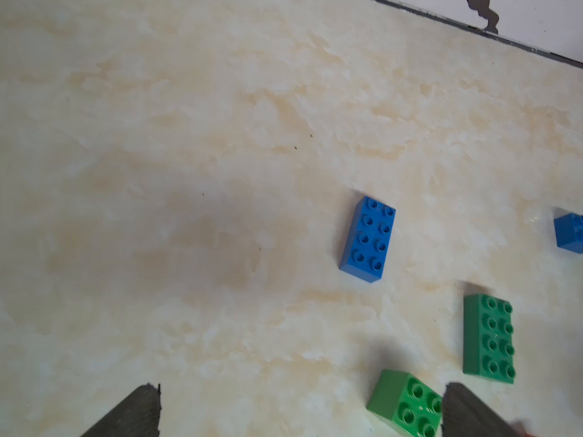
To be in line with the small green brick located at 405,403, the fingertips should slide 7 cm right.
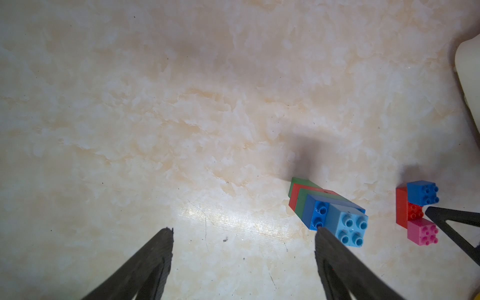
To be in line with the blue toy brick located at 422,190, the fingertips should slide 29 cm right.
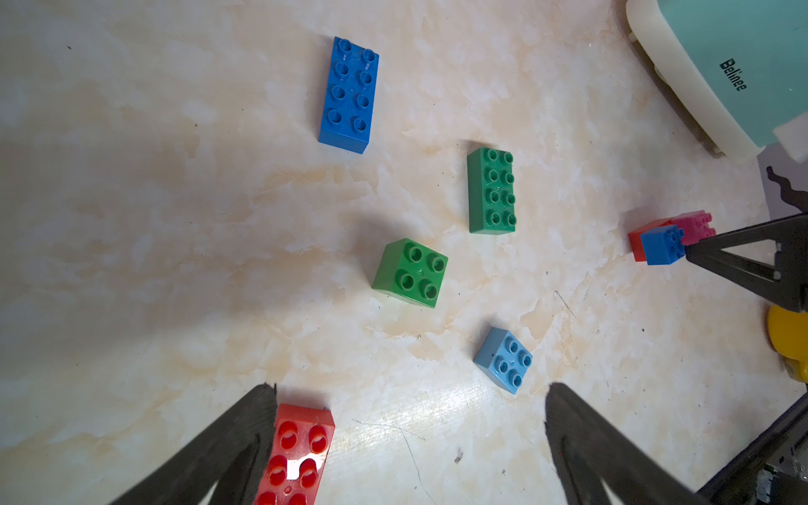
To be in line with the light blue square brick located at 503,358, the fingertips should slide 7 cm right.
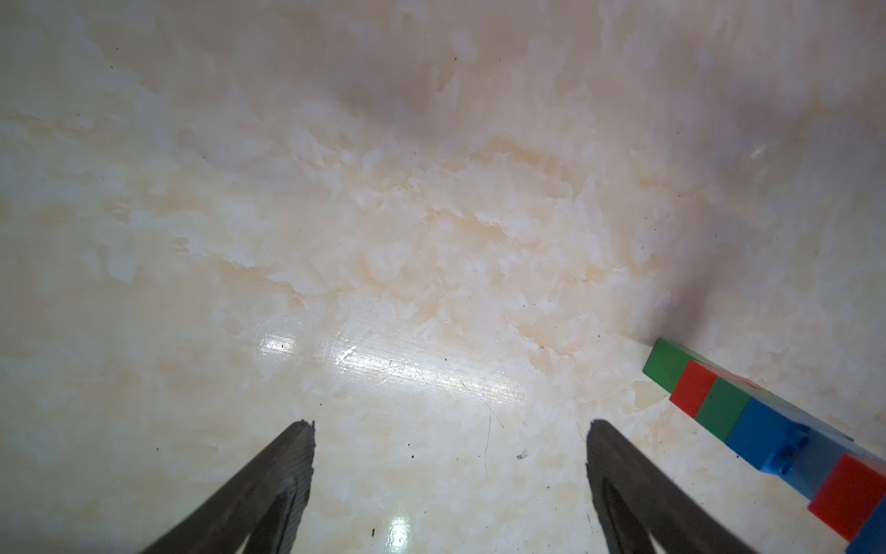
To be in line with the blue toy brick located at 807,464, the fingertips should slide 19 cm right.
